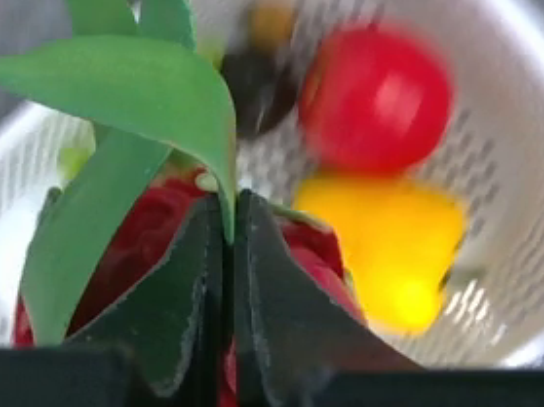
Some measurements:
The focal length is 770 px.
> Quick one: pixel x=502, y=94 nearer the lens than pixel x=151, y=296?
nope
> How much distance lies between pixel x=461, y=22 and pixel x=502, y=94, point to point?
That's roughly 4.7cm.
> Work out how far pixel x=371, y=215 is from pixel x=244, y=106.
It's about 8.6cm.
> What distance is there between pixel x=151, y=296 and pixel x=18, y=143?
Around 30.4cm.
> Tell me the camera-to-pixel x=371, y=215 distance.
Approximately 38.5cm.
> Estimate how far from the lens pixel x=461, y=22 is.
Roughly 36.1cm from the viewpoint.
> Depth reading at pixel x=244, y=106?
I'd estimate 39.8cm.
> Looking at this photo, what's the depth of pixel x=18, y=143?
37.6cm or so.
